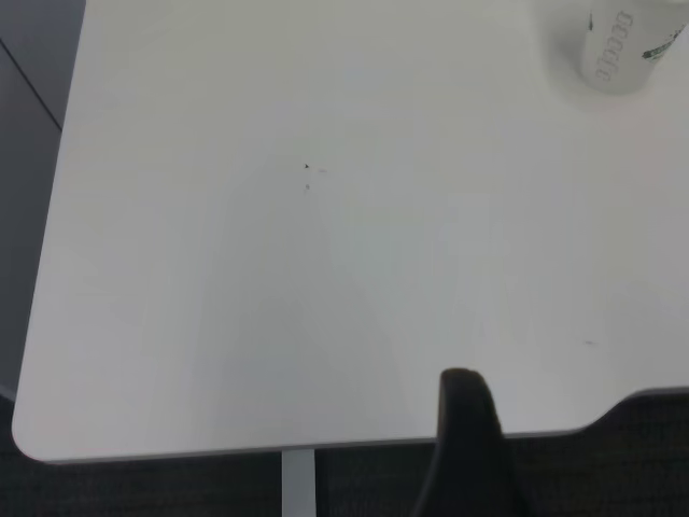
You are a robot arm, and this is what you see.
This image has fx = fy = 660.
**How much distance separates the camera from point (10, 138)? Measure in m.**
1.063 m.

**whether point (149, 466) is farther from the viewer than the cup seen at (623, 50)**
Yes.

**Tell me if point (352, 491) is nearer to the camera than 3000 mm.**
Yes.

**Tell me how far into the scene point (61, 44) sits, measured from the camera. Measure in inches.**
45.7 in.

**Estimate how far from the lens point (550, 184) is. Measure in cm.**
54.8 cm.

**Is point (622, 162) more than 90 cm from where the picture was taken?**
No.

